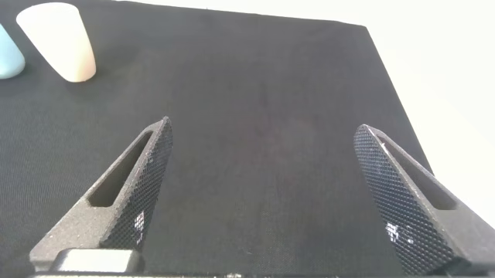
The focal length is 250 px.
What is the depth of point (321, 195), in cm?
33.5
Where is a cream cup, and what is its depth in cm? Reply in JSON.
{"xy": [59, 40], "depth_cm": 36.4}
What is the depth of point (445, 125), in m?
0.42
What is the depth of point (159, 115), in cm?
39.9
